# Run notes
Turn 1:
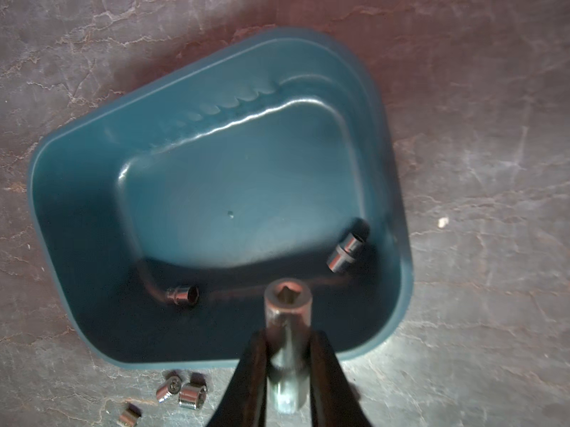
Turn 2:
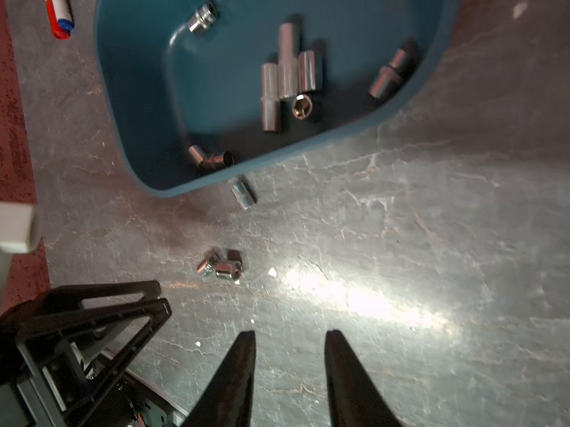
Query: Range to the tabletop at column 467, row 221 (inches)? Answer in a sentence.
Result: The distance from the camera to the tabletop at column 467, row 221 is 6.4 inches.
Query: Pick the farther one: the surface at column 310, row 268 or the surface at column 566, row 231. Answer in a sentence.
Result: Looking at the surface at column 310, row 268 and the surface at column 566, row 231, the one further back is the surface at column 310, row 268.
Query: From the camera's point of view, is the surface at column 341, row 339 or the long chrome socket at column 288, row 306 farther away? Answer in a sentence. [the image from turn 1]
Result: Of the long chrome socket at column 288, row 306 and the surface at column 341, row 339, the camera is farther from the surface at column 341, row 339.
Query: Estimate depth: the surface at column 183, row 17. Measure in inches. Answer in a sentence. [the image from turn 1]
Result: The surface at column 183, row 17 is at a depth of 7.3 inches.
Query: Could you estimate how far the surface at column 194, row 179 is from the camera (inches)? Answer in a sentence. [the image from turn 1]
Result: Along the camera's viewing axis, the surface at column 194, row 179 is 8.2 inches out.
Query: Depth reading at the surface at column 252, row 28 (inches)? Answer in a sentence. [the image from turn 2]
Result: From where the picture was taken, the surface at column 252, row 28 is about 7.9 inches away.
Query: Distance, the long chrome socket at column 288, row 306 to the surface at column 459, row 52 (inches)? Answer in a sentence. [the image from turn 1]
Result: A straight line from the long chrome socket at column 288, row 306 to the surface at column 459, row 52 would be 7.0 inches long.
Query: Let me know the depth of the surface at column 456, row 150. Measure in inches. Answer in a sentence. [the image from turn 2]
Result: Along the camera's viewing axis, the surface at column 456, row 150 is 6.2 inches out.
